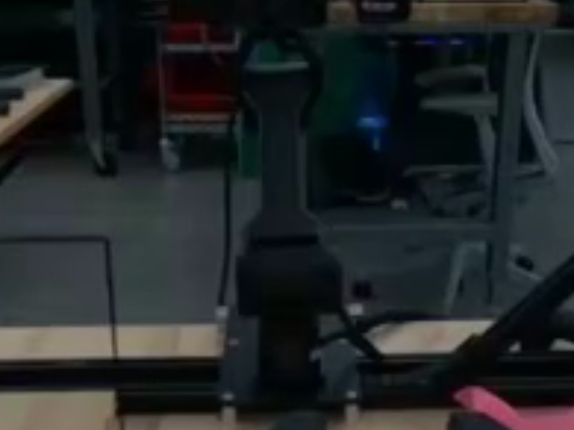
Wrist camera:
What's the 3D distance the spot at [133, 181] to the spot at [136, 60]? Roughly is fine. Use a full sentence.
Measured point to point, the spot at [133, 181] and the spot at [136, 60] are 65 centimetres apart.

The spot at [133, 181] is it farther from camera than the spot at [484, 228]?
yep

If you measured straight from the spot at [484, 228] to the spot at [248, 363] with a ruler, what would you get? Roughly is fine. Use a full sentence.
In the real scene, the spot at [484, 228] and the spot at [248, 363] are separated by 196 centimetres, point to point.

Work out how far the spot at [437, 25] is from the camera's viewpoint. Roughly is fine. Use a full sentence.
The photo places the spot at [437, 25] at a depth of 253 centimetres.

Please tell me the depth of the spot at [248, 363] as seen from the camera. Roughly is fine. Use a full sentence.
The z-distance from the camera to the spot at [248, 363] is 86 centimetres.

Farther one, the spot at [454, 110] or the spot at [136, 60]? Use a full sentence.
Depth comparison of the spot at [454, 110] and the spot at [136, 60]: the farther is the spot at [136, 60].

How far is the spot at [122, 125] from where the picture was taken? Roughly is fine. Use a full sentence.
The range from the camera to the spot at [122, 125] is 474 centimetres.

